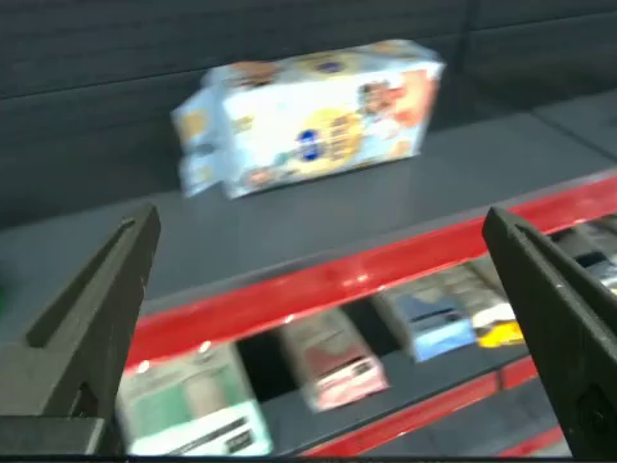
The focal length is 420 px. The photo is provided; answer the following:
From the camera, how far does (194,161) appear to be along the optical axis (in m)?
0.397

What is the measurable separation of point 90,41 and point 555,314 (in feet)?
1.750

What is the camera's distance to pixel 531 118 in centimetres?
53.8

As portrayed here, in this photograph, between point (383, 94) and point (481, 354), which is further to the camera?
point (481, 354)

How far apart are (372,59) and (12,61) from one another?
39.1cm

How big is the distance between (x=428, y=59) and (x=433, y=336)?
19.58 inches

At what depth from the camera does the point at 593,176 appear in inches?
17.27

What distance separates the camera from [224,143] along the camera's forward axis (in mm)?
387

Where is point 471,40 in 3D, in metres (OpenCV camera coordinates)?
(0.252, -0.296, 0.665)

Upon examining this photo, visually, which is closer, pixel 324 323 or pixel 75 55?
pixel 75 55

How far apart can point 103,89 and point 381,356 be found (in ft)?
1.977

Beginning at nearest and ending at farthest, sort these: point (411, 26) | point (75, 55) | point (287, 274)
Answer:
point (287, 274), point (75, 55), point (411, 26)

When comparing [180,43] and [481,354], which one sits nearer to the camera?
[180,43]

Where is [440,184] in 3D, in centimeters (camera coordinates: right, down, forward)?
(13.2, -4.7, 43.0)

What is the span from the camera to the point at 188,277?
0.344m

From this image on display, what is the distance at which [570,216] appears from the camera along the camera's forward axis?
441 millimetres

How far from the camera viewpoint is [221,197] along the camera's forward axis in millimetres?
426

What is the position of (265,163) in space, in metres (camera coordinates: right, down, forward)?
(-0.041, -0.064, 0.398)

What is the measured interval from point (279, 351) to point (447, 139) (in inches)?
18.22

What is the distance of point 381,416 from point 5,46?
711 mm

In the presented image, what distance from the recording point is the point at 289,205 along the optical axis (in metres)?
0.415

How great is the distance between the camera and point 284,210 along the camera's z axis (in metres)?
0.408

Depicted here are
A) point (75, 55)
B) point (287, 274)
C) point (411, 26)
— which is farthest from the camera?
point (411, 26)
